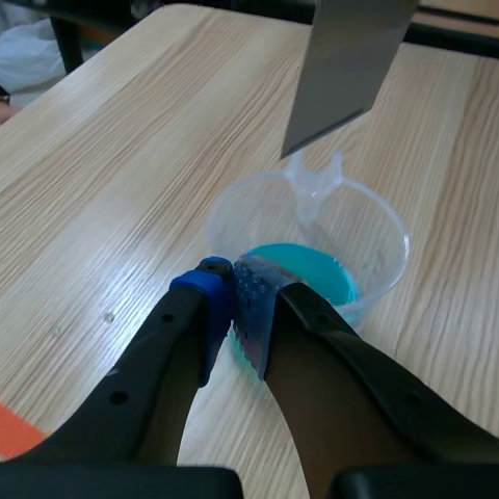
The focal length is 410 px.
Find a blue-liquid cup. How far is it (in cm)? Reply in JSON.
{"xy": [320, 226], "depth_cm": 23.6}
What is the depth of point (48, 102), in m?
0.42
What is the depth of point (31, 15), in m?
1.84
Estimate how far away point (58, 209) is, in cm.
32.8
